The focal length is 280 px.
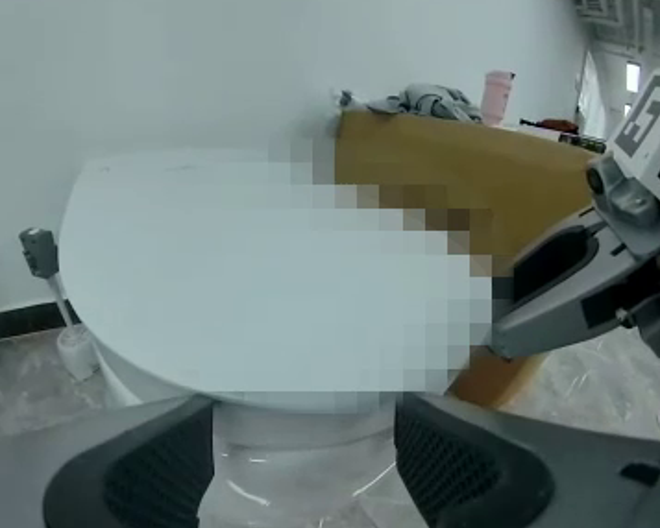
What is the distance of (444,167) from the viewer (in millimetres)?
635

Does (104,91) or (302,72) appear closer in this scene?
(104,91)

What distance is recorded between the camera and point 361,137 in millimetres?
829

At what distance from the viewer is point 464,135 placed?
57.9cm

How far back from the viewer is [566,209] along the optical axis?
0.447m

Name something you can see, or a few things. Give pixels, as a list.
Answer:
- lid (257, 296)

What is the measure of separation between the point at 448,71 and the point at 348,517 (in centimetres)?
163.3

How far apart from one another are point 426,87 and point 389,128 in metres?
0.150

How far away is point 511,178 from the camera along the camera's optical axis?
20.54 inches

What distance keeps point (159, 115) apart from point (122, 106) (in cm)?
9.7

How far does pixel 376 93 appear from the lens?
0.952m

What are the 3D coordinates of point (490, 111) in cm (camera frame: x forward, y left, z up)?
(86.3, -58.3, 54.3)

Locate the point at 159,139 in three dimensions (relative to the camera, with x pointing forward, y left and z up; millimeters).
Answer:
(619, 442, 331)

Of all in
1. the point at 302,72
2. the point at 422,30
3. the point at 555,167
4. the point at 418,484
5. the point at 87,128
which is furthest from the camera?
the point at 422,30

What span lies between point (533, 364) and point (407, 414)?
0.704m

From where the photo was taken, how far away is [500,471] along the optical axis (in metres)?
0.047

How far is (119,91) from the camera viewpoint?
50.4cm

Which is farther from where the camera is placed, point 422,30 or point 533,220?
point 422,30
